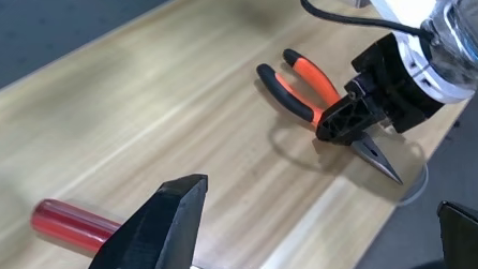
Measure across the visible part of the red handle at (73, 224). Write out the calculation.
Physical size ~ 2.3 cm
Opposite edges: (67, 243), (80, 209)
Apparent size = sqrt((80 - 67)**2 + (243 - 209)**2) = 36 px
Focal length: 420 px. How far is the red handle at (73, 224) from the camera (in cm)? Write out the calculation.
Depth = focal length * physical size / apparent size = 420 * 2.3 / 36 = 26.8 cm
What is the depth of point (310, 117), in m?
0.367
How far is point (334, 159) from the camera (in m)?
0.357
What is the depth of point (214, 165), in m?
0.329
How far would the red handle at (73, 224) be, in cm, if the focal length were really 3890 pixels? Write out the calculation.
Depth = focal length * physical size / apparent size = 3890 * 2.3 / 36 = 248.5 cm
